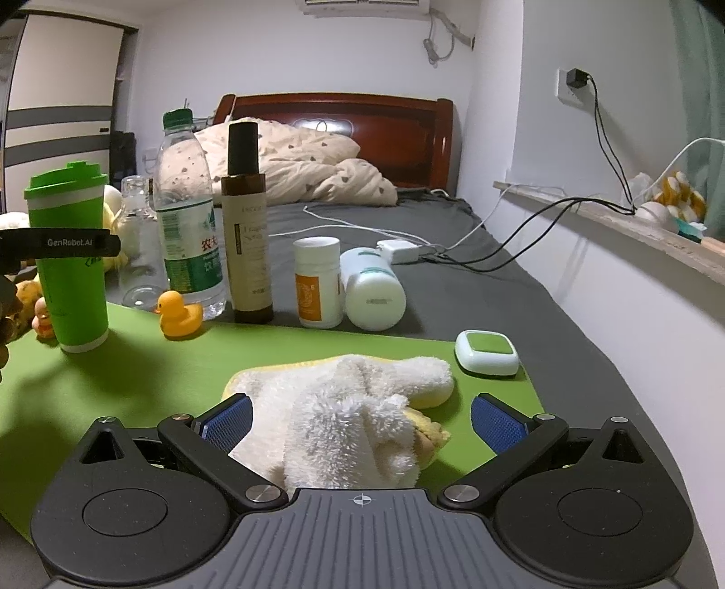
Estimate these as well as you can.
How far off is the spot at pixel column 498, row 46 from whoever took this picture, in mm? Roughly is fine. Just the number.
877
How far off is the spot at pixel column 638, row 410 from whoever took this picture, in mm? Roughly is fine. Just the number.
211
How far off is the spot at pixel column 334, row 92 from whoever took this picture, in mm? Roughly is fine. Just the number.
1728
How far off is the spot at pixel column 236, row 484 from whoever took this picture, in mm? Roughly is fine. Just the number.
59
